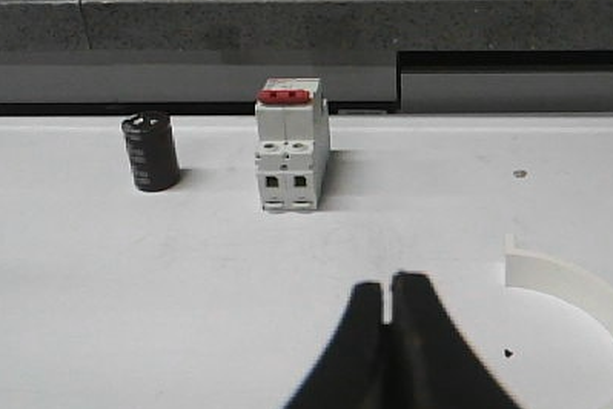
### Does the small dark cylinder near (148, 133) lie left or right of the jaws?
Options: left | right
left

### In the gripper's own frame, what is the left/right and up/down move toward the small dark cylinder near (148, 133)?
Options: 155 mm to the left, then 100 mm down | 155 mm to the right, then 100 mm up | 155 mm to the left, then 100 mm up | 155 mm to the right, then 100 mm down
155 mm to the left, then 100 mm down

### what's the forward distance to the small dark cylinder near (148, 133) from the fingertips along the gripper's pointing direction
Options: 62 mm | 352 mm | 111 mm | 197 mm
352 mm

